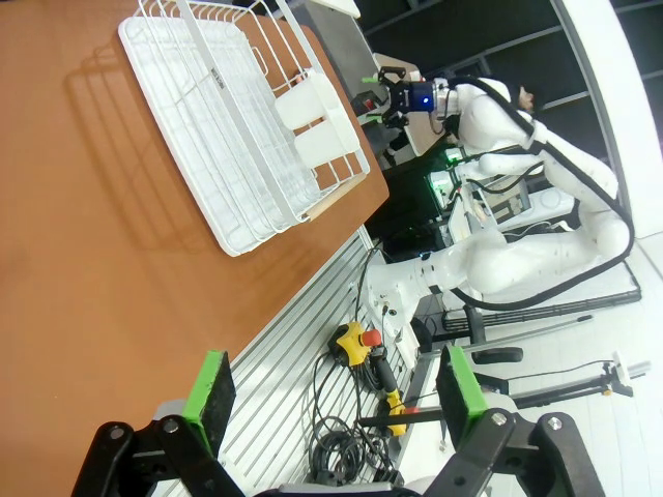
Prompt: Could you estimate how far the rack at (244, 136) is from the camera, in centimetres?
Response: 43.5 centimetres.

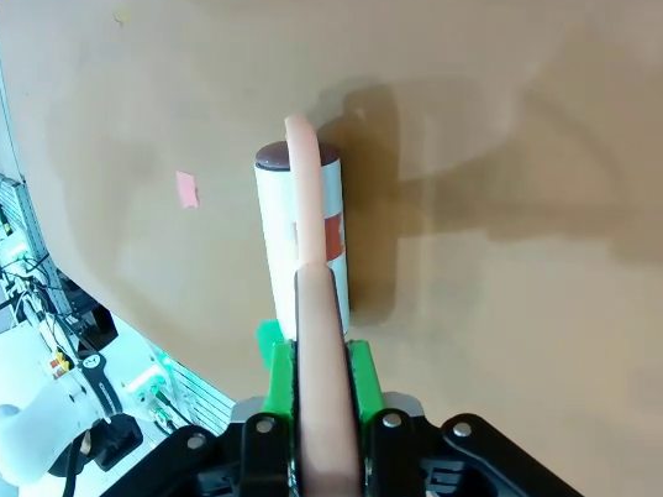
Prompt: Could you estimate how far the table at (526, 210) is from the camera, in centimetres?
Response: 17.2 centimetres.

